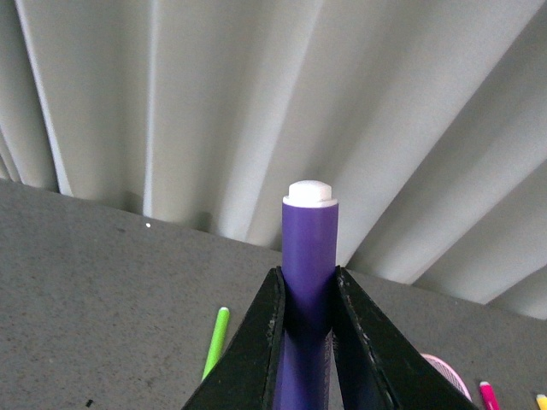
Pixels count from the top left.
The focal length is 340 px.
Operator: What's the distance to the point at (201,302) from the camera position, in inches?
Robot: Approximately 19.4 in.
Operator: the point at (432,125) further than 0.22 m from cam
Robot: Yes.
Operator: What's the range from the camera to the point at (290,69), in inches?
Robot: Approximately 14.5 in.
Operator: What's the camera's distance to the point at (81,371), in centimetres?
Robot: Approximately 38.9 cm.
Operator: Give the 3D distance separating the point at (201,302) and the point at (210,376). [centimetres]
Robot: Approximately 45.4 cm.
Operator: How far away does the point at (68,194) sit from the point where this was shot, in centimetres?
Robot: Approximately 55.3 cm.
